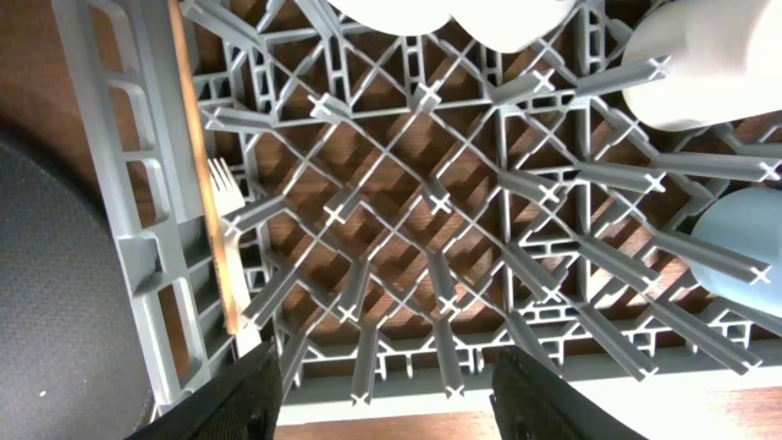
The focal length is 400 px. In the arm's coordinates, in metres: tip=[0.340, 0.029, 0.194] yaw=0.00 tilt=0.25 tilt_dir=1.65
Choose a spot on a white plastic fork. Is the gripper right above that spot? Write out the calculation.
White plastic fork: at (235, 197)
Where the gripper would land: (394, 220)
Offset right in the image: about -0.108 m
Offset up in the image: about 0.017 m
Image right, in the arm's axes = (cos(yaw), sin(yaw)) = (cos(0.00), sin(0.00)) = (1.000, 0.000)
Image up, in the arm's axes = (-sin(yaw), cos(yaw)) = (0.000, 1.000)
Move = offset right * image right + offset up * image up = -0.108 * (1.000, 0.000) + 0.017 * (0.000, 1.000) = (-0.108, 0.017) m
Goal = tip + move = (0.340, 0.029) + (-0.108, 0.017) = (0.232, 0.046) m
Distance to move = sqrt((-0.108)^2 + 0.017^2) = 0.109 m
Lined up (within 0.02 m)? 0.109 >= 0.02, so no
